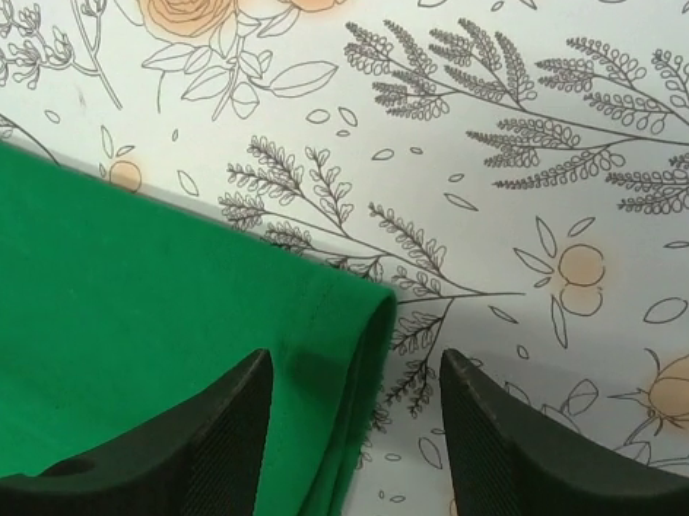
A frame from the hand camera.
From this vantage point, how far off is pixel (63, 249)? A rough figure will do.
Looks like 8 in.
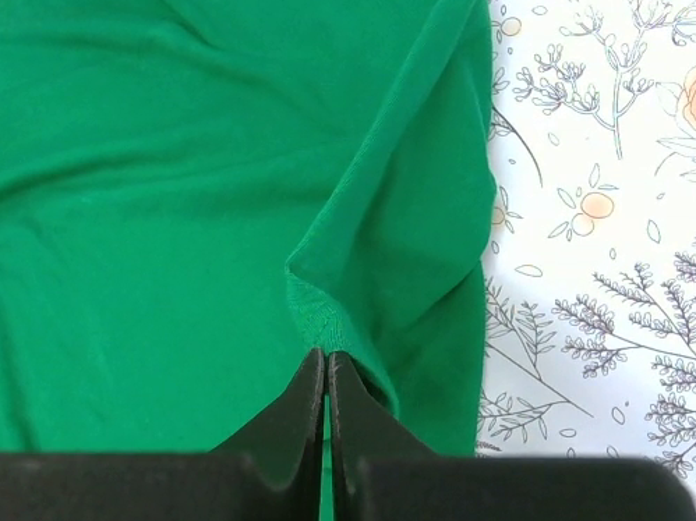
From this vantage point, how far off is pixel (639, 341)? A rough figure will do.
Looks like 9 in.
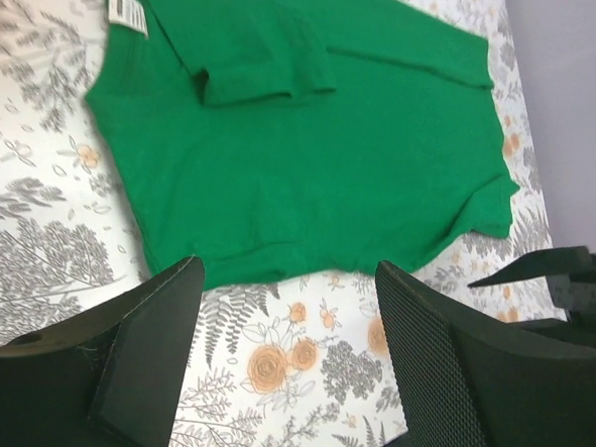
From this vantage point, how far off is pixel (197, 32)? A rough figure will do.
Looks like 14 in.
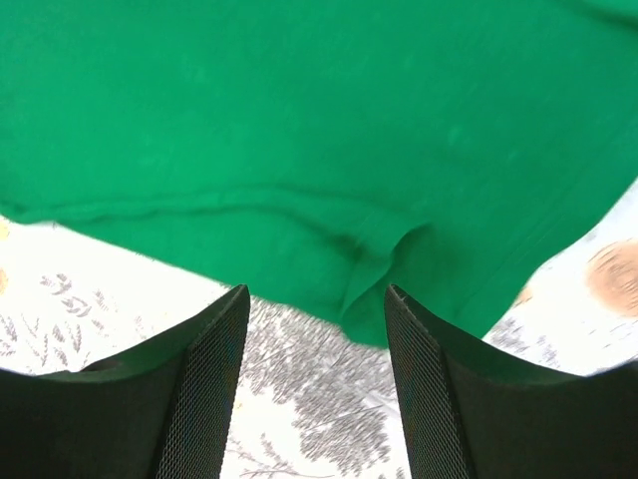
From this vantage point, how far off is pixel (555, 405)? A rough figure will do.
Looks like 2 in.
